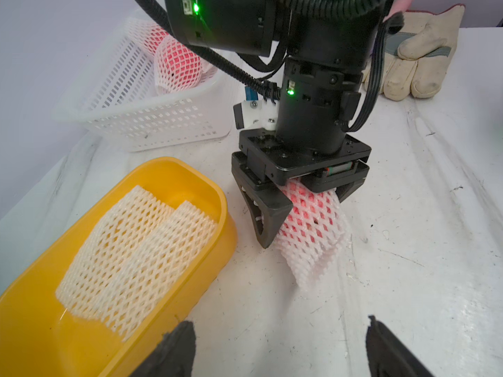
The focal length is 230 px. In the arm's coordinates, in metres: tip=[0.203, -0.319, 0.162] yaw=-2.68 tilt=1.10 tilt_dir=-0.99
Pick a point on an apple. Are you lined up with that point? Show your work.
Apple: pixel (301, 209)
Where the gripper would land if it went straight down: (319, 358)
Offset right in the picture ~ 0.004 m
Offset up in the picture ~ 0.091 m
Picture right, in the arm's axes = (cos(yaw), sin(yaw)) = (cos(-2.68), sin(-2.68)) = (-0.895, -0.445)
Picture up, in the arm's axes = (-sin(yaw), cos(yaw)) = (0.445, -0.895)
Move = offset right * picture right + offset up * picture up = 0.004 * (-0.895, -0.445) + 0.091 * (0.445, -0.895) = (0.037, -0.083) m
Target = tip + move = (0.203, -0.319) + (0.037, -0.083) = (0.240, -0.402) m
Distance to move = sqrt(0.037**2 + (-0.083)**2) = 0.091 m
Lined up (within 0.02 m)? 0.091 >= 0.02, so no
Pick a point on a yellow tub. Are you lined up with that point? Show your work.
Yellow tub: pixel (10, 357)
Where the gripper would land if it went straight down: (319, 358)
Offset right in the picture ~ -0.284 m
Offset up in the picture ~ 0.002 m
Picture right, in the arm's axes = (cos(yaw), sin(yaw)) = (cos(-2.68), sin(-2.68)) = (-0.895, -0.445)
Picture up, in the arm's axes = (-sin(yaw), cos(yaw)) = (0.445, -0.895)
Move = offset right * picture right + offset up * picture up = -0.284 * (-0.895, -0.445) + 0.002 * (0.445, -0.895) = (0.255, 0.125) m
Target = tip + move = (0.203, -0.319) + (0.255, 0.125) = (0.458, -0.194) m
Distance to move = sqrt(0.255**2 + 0.125**2) = 0.284 m
Lined up (within 0.02 m)? 0.284 >= 0.02, so no
